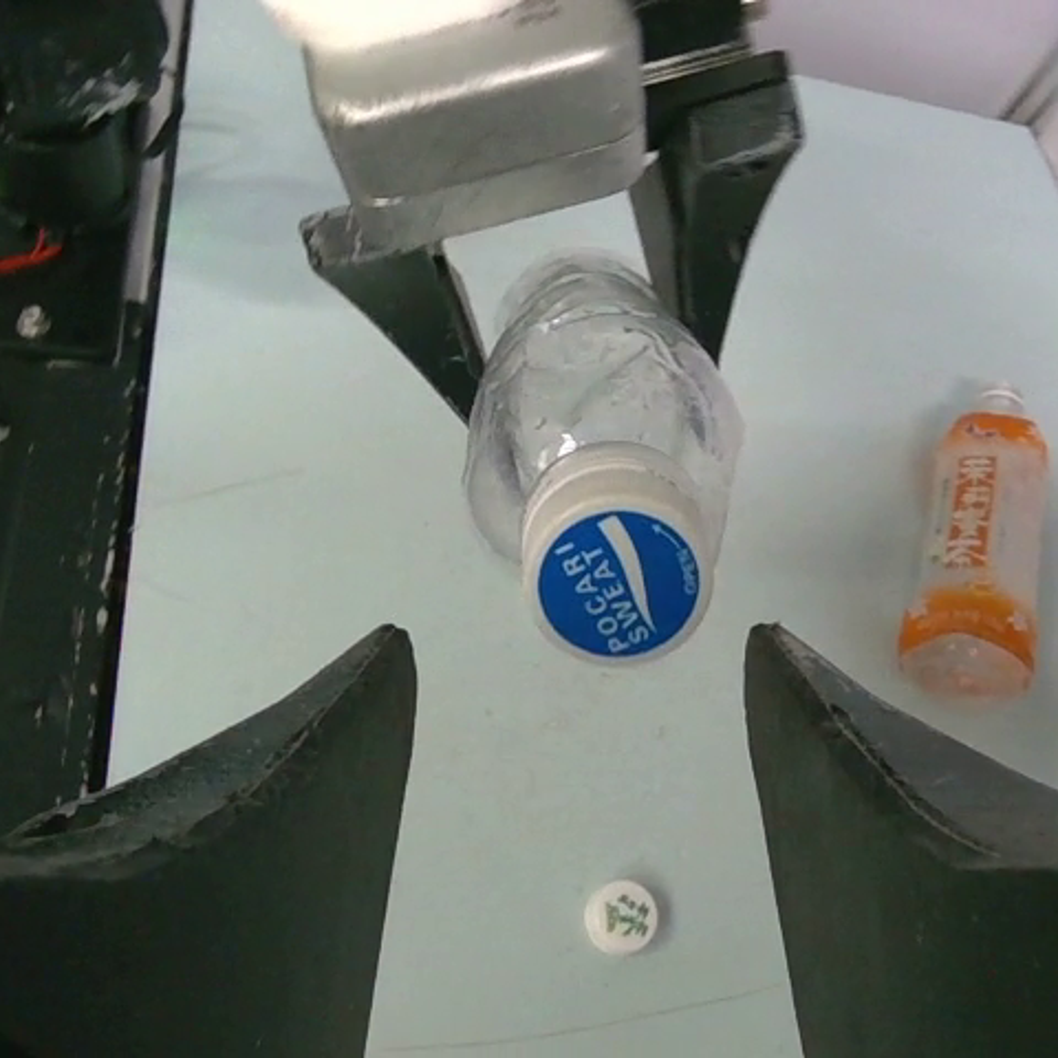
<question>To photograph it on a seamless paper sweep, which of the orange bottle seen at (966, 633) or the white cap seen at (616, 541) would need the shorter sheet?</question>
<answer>the white cap</answer>
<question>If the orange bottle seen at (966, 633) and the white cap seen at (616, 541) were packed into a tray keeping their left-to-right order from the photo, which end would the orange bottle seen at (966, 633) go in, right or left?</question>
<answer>right</answer>
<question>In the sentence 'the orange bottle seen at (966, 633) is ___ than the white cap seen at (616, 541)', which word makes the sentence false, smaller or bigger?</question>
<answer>smaller</answer>
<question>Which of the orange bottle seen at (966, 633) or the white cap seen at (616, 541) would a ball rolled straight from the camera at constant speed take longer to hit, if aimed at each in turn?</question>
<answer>the orange bottle</answer>
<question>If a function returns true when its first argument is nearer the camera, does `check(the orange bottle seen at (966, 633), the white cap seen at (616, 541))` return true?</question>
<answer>no</answer>
